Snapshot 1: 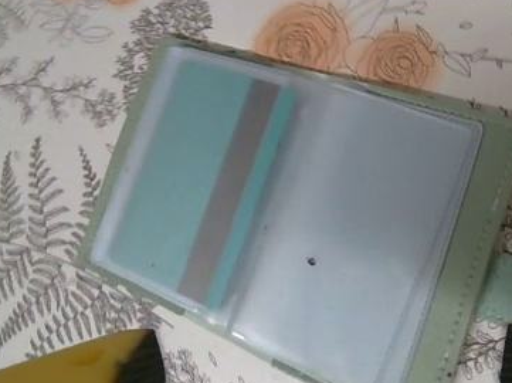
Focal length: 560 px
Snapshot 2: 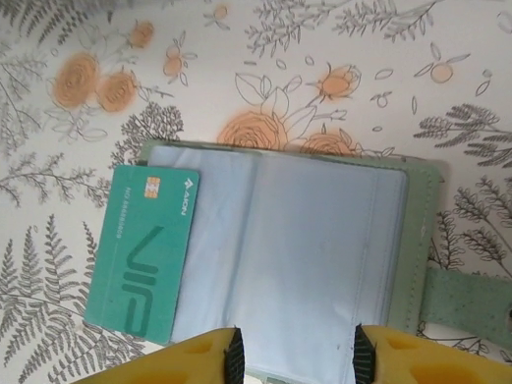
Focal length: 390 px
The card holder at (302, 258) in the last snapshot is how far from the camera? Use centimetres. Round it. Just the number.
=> 17
